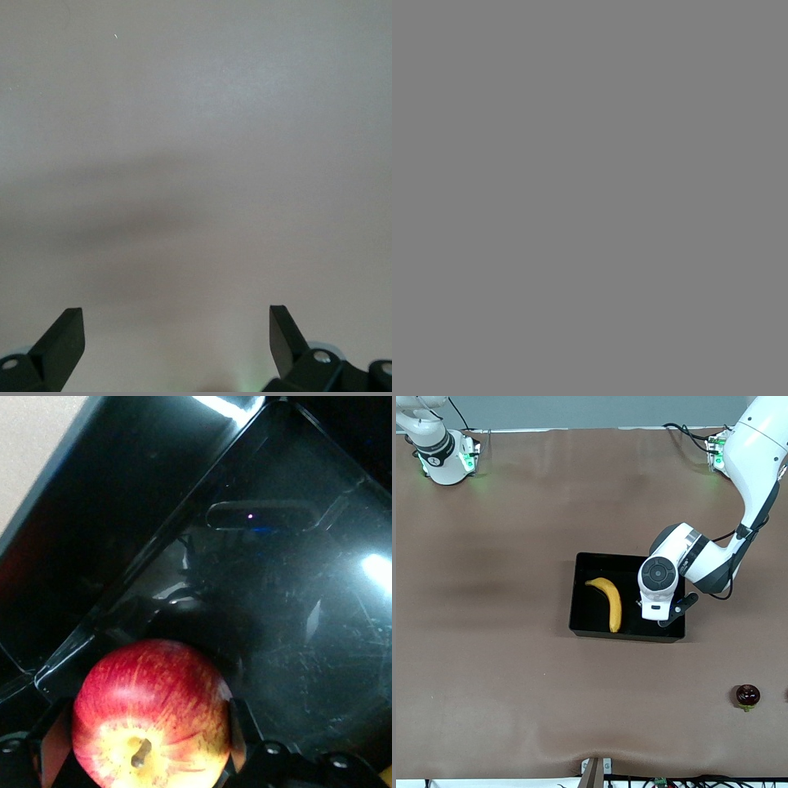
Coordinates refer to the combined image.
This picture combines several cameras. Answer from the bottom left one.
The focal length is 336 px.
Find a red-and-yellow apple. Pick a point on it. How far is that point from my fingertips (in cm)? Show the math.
Where the fingertips would meet: pixel (150, 724), depth ≈ 16.4 cm
Red-and-yellow apple: pixel (153, 702), depth ≈ 12.5 cm
Forward = object depth − fingertip depth = 12.5 − 16.4 = -3.9 cm
Right of the fingertips ≈ 0.3 cm
Down from the fingertips ≈ -2.3 cm
Distance = √(forward² + right² + down²) = √((-3.9)² + 0.3² + (-2.3)²) = 4.5 cm
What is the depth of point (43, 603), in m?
0.137
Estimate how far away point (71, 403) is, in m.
0.176
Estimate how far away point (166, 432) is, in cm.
10.4
